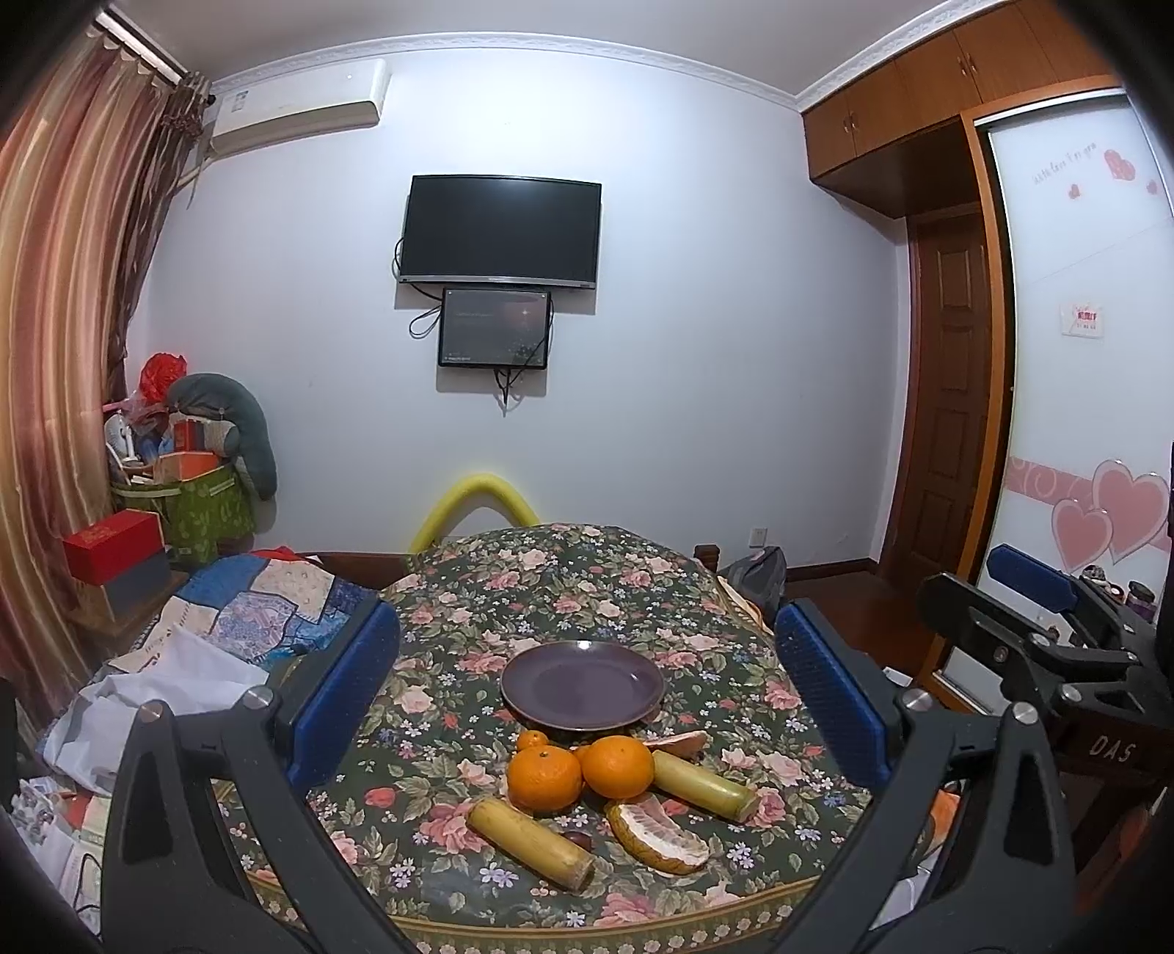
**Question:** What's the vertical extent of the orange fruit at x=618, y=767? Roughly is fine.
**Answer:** approx. 57 millimetres

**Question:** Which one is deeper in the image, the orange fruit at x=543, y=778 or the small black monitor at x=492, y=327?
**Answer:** the small black monitor

